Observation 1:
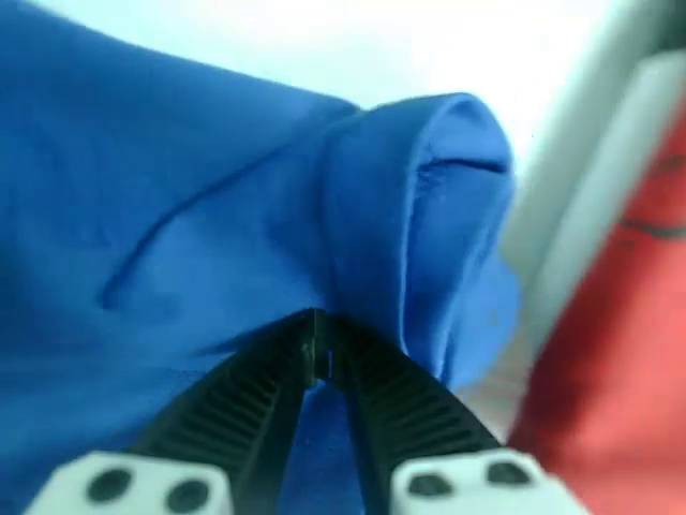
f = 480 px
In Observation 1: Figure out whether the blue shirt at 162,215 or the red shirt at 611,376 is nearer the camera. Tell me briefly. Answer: The nearer one is the red shirt.
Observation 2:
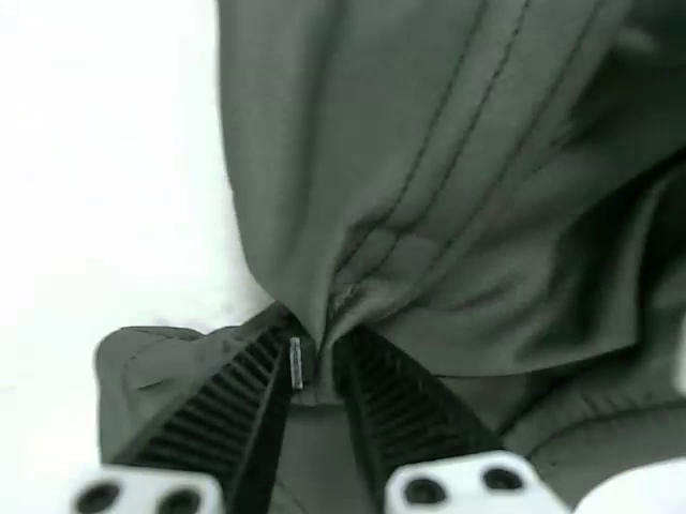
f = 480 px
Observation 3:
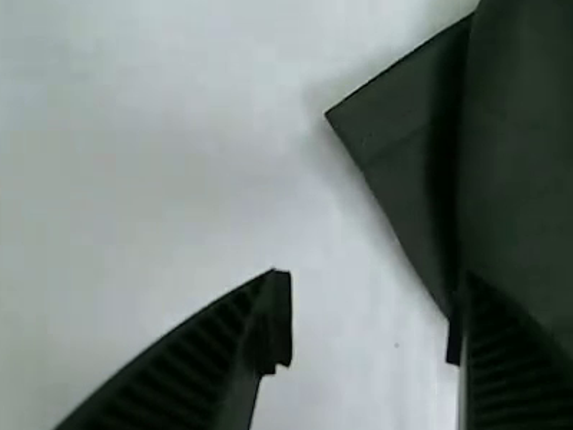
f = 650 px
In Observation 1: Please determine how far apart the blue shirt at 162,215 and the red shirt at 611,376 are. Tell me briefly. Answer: 10.6 centimeters or so.
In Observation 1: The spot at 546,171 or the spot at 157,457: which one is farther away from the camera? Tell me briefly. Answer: Farther: the spot at 546,171
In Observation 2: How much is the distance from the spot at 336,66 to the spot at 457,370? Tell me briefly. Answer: Somewhere around 9.9 centimeters.
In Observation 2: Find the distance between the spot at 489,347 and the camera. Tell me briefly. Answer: It's about 15.2 centimeters away.
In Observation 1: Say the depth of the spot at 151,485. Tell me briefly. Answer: That's 7.0 centimeters.
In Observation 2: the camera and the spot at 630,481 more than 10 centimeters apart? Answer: yep
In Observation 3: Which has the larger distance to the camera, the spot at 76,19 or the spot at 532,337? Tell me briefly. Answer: That would be the spot at 76,19.
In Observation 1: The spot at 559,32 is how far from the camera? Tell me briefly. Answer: Roughly 11.3 centimeters from the viewpoint.
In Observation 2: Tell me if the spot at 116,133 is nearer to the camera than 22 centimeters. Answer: yep
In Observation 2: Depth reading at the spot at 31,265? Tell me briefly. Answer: The depth is 18.3 centimeters.
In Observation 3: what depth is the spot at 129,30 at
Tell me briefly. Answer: Close to 20.5 centimeters.
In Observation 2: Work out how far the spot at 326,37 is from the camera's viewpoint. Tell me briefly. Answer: Looks like 13.2 centimeters.
